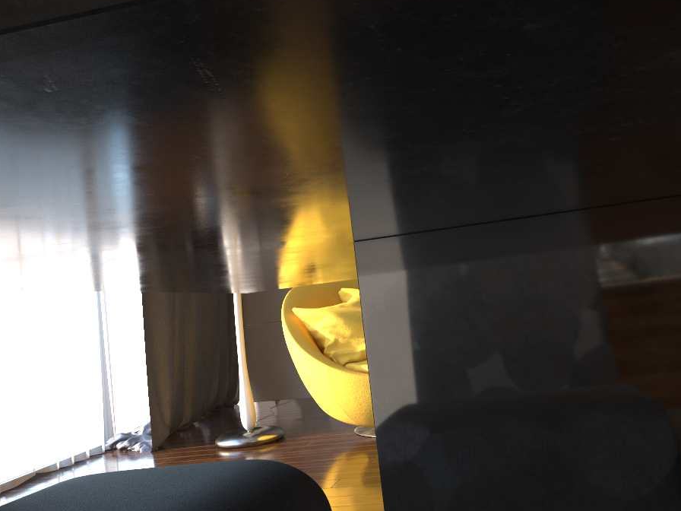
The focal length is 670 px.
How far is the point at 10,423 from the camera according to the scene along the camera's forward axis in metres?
3.52

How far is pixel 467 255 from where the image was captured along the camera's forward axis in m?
0.57

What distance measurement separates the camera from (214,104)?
200 mm

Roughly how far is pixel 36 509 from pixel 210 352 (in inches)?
187

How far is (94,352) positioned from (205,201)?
14.1 ft

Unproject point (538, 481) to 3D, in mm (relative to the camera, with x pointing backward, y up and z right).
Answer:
(-543, -186, 162)

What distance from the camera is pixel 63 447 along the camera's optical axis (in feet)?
13.0

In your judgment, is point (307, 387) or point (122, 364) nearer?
point (307, 387)

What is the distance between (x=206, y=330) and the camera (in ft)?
17.8

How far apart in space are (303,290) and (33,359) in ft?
4.97

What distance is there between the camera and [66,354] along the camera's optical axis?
4.07m

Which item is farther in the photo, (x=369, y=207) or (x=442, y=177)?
(x=369, y=207)

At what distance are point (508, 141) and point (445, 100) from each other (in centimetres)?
7

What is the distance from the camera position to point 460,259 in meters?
0.57

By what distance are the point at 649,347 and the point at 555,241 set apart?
11 cm

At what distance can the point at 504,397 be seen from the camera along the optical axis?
1.82ft

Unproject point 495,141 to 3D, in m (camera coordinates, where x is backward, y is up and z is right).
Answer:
(-0.28, 0.05, 0.07)

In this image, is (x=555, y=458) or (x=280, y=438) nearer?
(x=555, y=458)

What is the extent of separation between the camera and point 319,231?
0.51 meters

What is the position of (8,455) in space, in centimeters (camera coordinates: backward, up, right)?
(-351, -99, -164)

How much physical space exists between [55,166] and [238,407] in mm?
5924

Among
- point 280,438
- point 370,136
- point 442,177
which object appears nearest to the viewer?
point 370,136

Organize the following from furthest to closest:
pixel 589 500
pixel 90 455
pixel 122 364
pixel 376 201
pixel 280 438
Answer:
pixel 122 364
pixel 90 455
pixel 280 438
pixel 589 500
pixel 376 201
